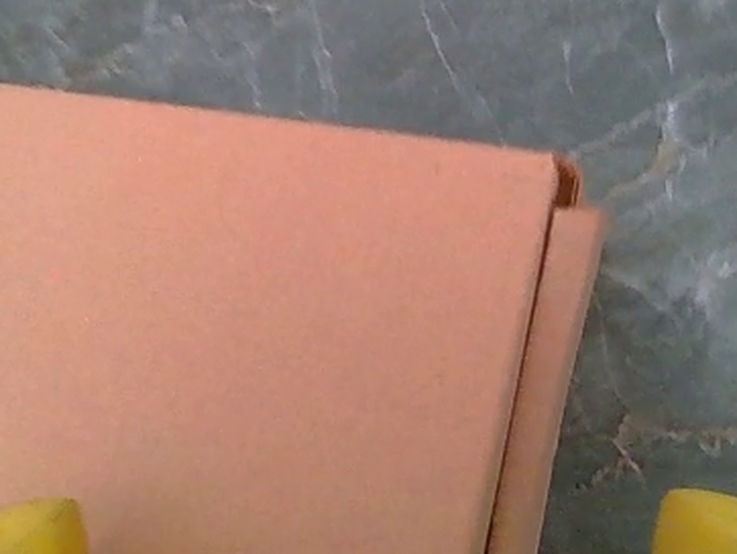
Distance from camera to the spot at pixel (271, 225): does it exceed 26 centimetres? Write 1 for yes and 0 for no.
0

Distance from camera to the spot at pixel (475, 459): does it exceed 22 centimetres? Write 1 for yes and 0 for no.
0

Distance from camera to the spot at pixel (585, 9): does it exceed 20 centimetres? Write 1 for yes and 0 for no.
0

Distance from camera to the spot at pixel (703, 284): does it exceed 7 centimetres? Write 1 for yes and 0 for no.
1

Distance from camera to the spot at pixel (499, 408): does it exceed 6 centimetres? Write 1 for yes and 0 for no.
1

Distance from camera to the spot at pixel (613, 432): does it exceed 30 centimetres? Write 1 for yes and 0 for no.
0

